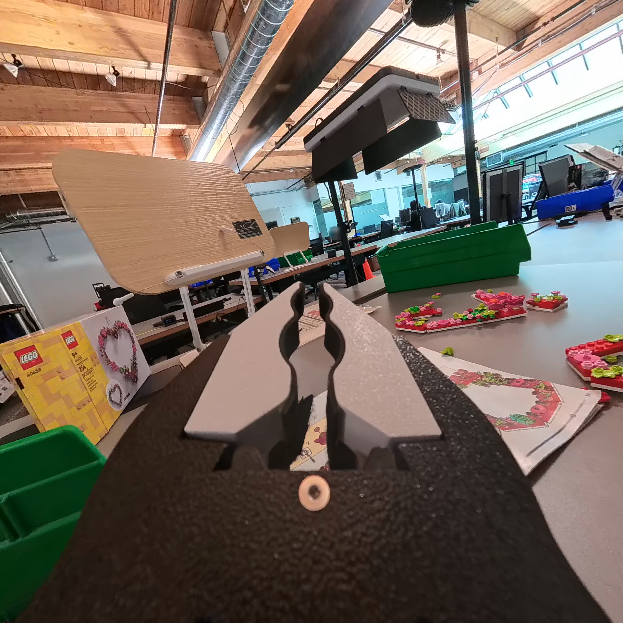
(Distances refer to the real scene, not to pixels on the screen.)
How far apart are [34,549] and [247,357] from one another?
182 millimetres

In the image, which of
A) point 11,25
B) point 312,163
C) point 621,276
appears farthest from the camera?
point 11,25

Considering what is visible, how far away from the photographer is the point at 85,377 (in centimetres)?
32.1

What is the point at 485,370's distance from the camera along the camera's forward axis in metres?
0.27

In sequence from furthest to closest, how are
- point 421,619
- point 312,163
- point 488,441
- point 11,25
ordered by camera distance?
point 11,25 → point 312,163 → point 488,441 → point 421,619

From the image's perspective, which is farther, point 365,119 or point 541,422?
point 365,119

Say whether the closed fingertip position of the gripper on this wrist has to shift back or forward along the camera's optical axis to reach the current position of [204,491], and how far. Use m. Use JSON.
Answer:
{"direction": "back", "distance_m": 0.103}

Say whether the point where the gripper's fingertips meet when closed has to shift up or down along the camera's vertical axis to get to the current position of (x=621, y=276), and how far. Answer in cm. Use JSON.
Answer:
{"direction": "up", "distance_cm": 4.0}

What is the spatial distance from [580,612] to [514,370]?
0.27 metres

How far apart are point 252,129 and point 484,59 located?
4.43 meters

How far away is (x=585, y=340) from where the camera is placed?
10.75 inches

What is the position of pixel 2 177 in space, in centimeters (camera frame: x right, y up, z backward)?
(-536.8, 231.7, -453.5)

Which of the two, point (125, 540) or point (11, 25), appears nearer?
point (125, 540)

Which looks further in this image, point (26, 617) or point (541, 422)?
point (541, 422)

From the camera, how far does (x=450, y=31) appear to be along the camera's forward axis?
154.27 inches

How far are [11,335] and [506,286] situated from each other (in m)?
6.51

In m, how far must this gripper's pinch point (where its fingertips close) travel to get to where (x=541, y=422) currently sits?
0.20

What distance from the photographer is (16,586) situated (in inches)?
5.65

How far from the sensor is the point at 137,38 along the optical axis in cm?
260.2

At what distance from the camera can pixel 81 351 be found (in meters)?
0.33

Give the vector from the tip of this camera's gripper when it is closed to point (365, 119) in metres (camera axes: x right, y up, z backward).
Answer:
(0.110, 0.375, -0.379)

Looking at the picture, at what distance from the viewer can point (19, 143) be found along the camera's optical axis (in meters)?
3.88

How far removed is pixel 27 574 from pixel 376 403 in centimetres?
22.4

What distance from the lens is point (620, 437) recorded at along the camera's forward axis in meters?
0.17

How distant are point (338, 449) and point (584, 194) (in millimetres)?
1931

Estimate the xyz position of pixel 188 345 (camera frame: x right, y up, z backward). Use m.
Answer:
(-0.837, -0.233, -1.777)

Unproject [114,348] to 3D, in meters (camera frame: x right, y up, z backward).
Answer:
(-0.302, -0.057, -0.401)
